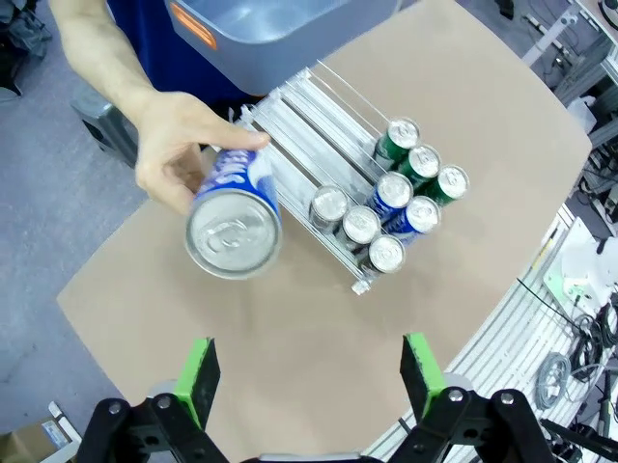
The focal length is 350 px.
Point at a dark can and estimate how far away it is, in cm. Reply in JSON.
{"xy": [402, 135], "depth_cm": 49.3}
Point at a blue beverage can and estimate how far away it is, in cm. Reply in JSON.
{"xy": [421, 216], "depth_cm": 47.1}
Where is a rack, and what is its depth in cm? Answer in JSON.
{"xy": [324, 134], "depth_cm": 62.9}
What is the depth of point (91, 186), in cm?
145.8
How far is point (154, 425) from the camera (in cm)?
8.3
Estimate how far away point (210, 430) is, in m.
0.529
